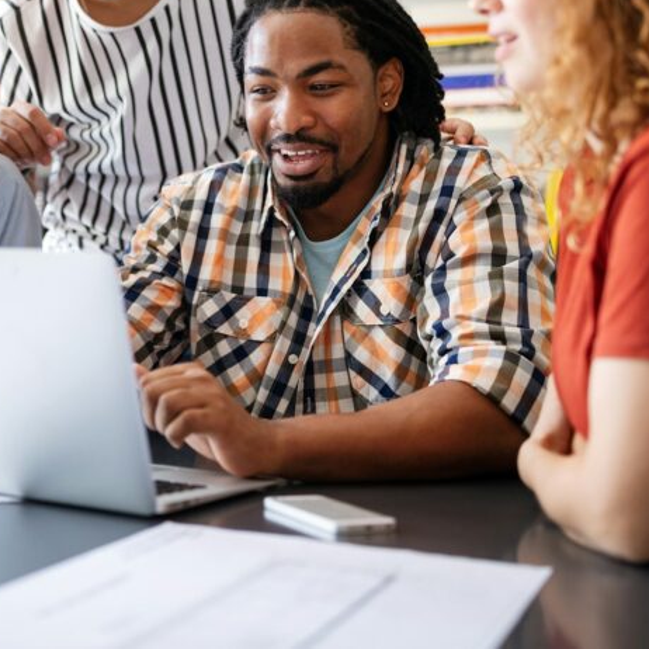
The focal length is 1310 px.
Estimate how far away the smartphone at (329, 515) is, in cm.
102.1
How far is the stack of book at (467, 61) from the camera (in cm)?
276.6
